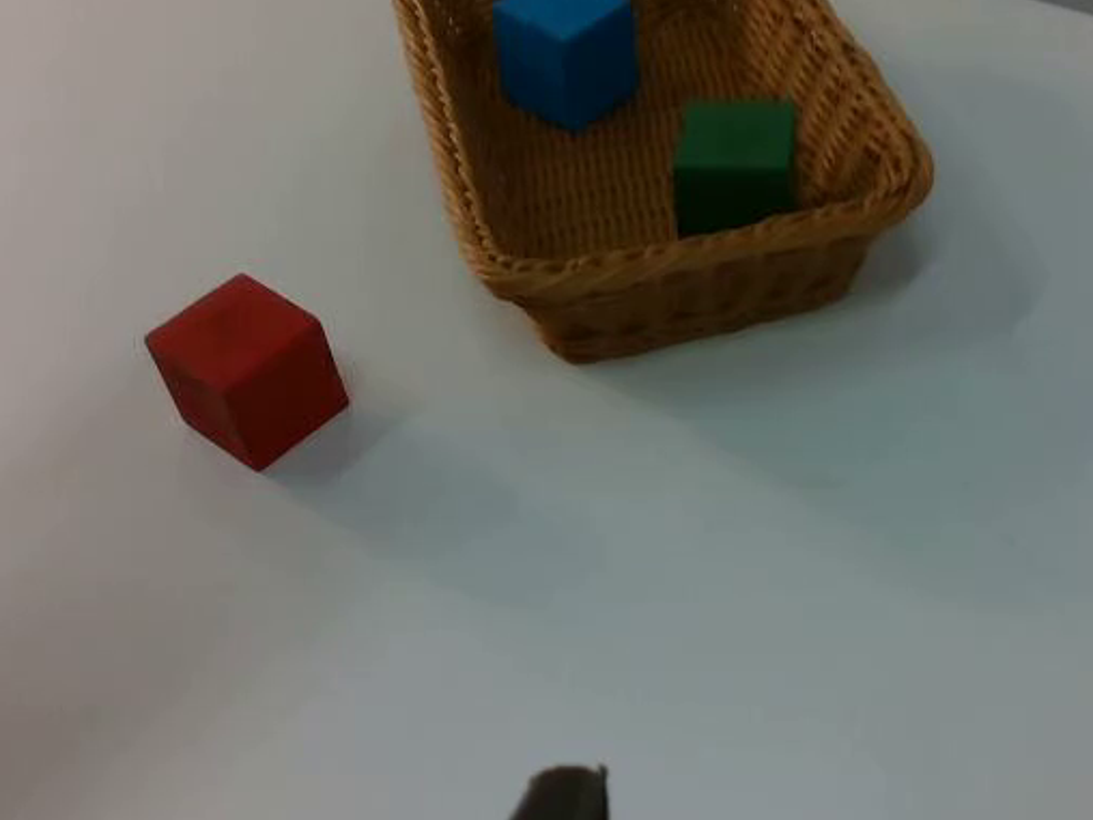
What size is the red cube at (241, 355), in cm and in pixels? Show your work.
Actual size ≈ 6.6 cm
Opposite edges: (203, 299), (299, 439)
Apparent size = √((299 − 203)² + (439 − 299)²) = 170 px
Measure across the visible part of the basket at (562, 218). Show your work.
Actual size ≈ 19.6 cm
Opposite edges: (439, 171), (874, 66)
Apparent size = √((874 − 439)² + (171 − 66)²) = 447 px
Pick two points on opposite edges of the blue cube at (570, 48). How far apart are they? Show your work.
Actual size ≈ 6.7 cm
Opposite edges: (497, 57), (632, 42)
Apparent size = √((632 − 497)² + (57 − 42)²) = 136 px
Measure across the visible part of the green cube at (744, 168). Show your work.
Actual size ≈ 4.9 cm
Opposite edges: (674, 168), (792, 168)
Apparent size = 792 − 674 = 118 px
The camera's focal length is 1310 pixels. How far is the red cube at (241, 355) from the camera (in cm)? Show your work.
Distance from the camera = focal length × actual size / apparent size = 1310 × 6.6 / 170 = 50.9 cm
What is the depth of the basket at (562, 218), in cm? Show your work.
Distance from the camera = focal length × actual size / apparent size = 1310 × 19.6 / 447 = 57.4 cm
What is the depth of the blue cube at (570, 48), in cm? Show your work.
Distance from the camera = focal length × actual size / apparent size = 1310 × 6.7 / 136 = 64.5 cm
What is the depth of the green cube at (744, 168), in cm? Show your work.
Distance from the camera = focal length × actual size / apparent size = 1310 × 4.9 / 118 = 54.4 cm
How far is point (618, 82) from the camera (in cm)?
65.8
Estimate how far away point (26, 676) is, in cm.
47.1
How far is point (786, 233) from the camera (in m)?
0.507
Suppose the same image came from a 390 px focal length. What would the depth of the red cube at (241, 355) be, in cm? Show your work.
Distance from the camera = focal length × actual size / apparent size = 390 × 6.6 / 170 = 15.1 cm
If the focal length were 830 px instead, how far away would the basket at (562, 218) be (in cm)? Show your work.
Distance from the camera = focal length × actual size / apparent size = 830 × 19.6 / 447 = 36.4 cm
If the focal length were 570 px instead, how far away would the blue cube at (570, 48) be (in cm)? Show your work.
Distance from the camera = focal length × actual size / apparent size = 570 × 6.7 / 136 = 28.1 cm
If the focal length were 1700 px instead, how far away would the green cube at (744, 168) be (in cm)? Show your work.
Distance from the camera = focal length × actual size / apparent size = 1700 × 4.9 / 118 = 70.6 cm
